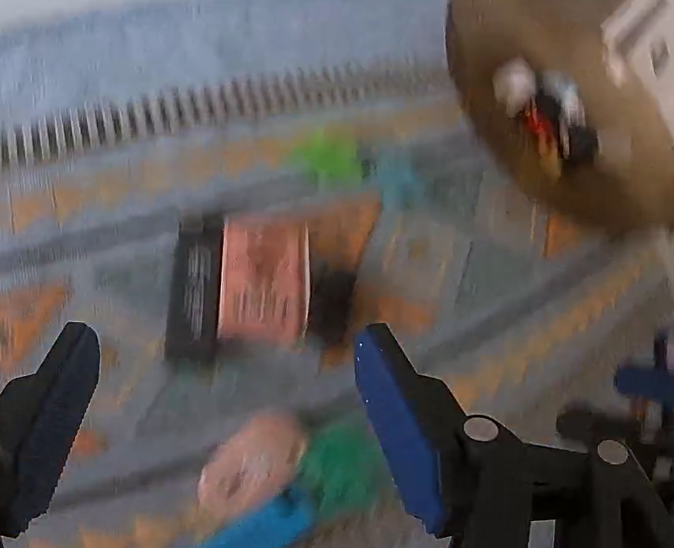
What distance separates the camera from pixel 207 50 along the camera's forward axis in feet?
1.03

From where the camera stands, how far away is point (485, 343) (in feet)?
0.99

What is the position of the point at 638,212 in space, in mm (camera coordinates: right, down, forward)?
(271, -41, 367)

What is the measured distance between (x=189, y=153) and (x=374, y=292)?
13.9cm

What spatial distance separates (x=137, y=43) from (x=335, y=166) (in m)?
0.17

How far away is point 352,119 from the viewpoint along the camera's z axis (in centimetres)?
33.2

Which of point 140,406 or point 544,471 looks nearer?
point 544,471

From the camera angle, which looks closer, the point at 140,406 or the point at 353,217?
the point at 140,406

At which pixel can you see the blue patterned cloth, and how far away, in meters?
(7, 90), 0.246 meters

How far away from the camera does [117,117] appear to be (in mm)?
268

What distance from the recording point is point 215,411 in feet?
0.75

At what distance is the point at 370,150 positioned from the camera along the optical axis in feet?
1.07

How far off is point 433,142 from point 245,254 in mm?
183

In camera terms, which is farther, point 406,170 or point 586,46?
point 586,46

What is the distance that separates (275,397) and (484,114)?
8.43 inches

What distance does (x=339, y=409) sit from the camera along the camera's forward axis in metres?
0.25

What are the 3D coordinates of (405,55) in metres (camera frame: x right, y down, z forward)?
(0.065, -0.182, 0.384)

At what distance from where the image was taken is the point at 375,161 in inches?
12.76
